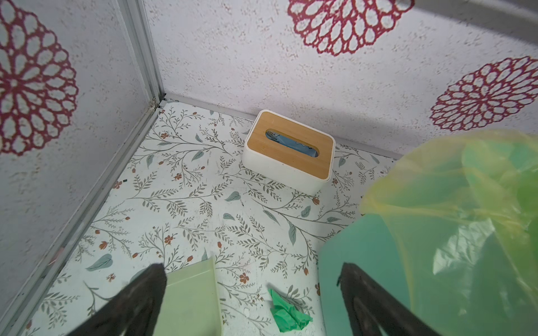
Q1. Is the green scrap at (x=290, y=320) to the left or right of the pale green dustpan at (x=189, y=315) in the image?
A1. right

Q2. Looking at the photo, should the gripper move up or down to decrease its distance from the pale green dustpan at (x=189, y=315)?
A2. down

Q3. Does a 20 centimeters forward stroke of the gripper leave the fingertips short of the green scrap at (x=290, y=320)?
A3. no

